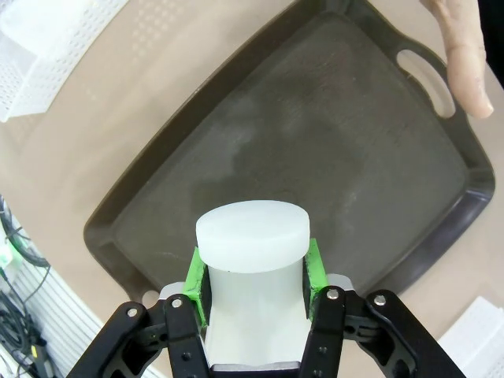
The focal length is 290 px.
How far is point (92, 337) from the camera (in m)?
0.521
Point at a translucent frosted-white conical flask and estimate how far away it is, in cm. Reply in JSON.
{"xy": [252, 228], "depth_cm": 12.3}
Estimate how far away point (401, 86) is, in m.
0.245
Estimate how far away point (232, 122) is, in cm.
26.4
